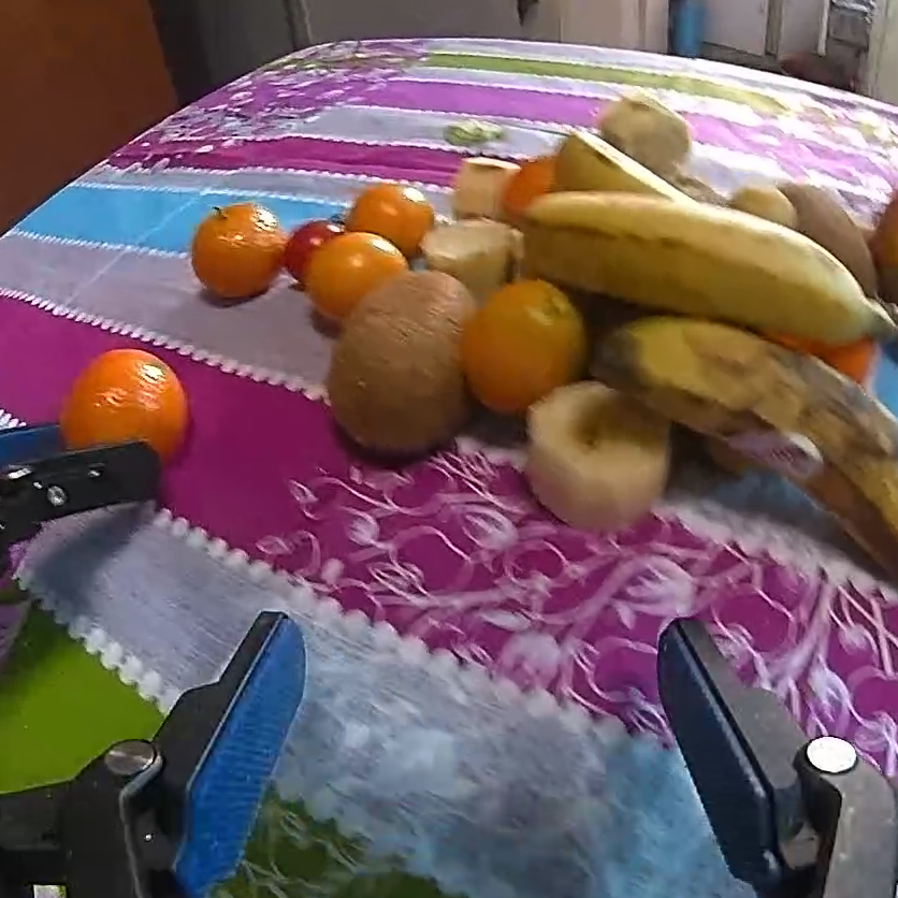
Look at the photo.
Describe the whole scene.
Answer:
A pile of mixed fruit, including bananas, small oranges and a brown kiwi, sits on a colourful striped cloth. Some of the banana is cut into chunks, and a small red fruit sits among the oranges on the left. Gripper jaws with blue pads reach in from the bottom.
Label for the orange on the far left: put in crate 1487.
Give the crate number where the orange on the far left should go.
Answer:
Crate 1487
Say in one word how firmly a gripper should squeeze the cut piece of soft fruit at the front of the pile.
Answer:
Gently
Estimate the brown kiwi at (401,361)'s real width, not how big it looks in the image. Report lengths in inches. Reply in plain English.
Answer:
I'd estimate 1.6 in.
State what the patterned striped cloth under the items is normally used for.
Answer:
Covering a surface
